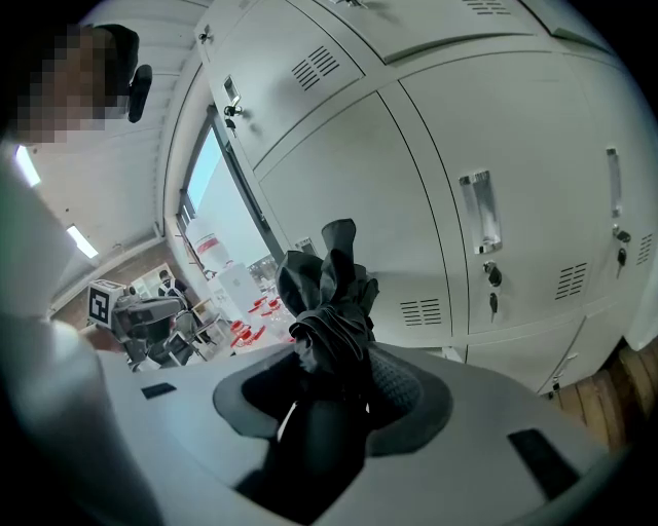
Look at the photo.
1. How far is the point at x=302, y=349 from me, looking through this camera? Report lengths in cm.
9cm
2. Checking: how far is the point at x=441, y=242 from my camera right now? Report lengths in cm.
19cm
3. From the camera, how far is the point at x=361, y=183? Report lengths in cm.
21cm
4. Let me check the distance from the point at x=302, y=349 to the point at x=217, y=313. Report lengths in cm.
282cm
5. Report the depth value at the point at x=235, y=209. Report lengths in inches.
61in
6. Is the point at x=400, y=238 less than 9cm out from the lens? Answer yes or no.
no
